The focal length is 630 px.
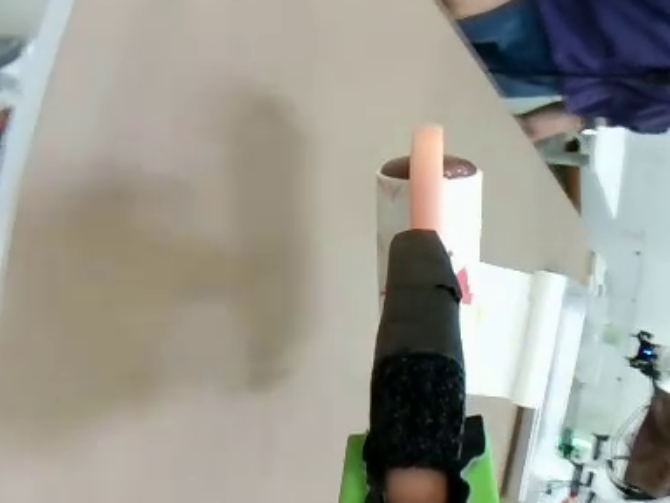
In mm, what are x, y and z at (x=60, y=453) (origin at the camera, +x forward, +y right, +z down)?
(203, -98, 70)

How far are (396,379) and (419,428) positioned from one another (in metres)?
0.010

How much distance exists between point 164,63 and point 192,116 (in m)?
0.025

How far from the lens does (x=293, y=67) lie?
291 mm

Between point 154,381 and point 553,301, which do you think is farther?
point 553,301

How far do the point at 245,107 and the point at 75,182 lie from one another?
9.1cm

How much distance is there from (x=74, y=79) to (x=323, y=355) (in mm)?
215

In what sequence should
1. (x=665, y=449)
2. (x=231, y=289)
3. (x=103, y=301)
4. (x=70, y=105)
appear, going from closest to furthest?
1. (x=70, y=105)
2. (x=103, y=301)
3. (x=231, y=289)
4. (x=665, y=449)

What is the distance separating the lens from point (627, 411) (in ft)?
11.269

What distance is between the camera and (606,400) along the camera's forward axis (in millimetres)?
3511

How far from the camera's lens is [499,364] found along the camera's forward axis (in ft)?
1.562

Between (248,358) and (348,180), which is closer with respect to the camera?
(248,358)

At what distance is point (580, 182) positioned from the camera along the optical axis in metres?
3.742

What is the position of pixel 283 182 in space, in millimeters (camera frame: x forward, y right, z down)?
(299, -25, -33)

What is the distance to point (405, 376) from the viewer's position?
4.71 inches

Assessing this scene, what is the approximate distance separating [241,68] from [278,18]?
3.5 cm

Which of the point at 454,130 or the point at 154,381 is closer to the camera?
the point at 154,381

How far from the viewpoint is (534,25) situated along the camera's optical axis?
714 millimetres

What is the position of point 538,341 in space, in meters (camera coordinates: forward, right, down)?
(0.471, 0.157, 0.070)

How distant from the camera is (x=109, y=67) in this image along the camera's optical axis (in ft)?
0.660

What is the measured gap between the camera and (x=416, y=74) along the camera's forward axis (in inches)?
15.96

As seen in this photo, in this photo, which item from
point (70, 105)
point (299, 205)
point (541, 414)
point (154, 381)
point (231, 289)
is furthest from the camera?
point (541, 414)

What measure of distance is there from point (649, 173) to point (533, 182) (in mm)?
3458
